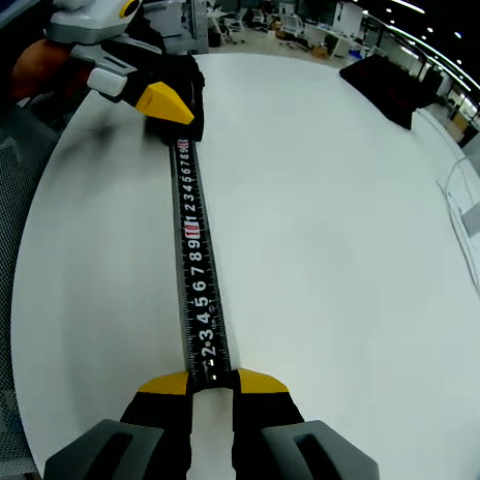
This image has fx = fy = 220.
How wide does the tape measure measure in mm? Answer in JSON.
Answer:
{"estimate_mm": 22}
